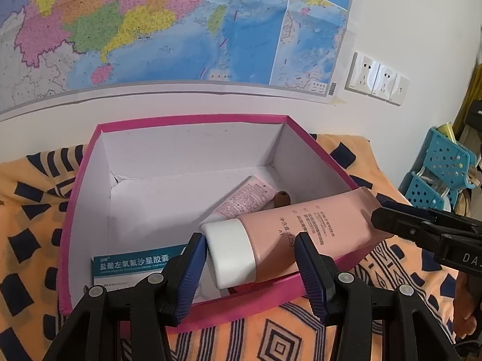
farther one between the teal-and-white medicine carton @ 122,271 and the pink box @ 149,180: the pink box
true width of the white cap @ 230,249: 24 millimeters
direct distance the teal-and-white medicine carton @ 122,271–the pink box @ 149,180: 176 millimeters
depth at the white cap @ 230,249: 111 millimeters
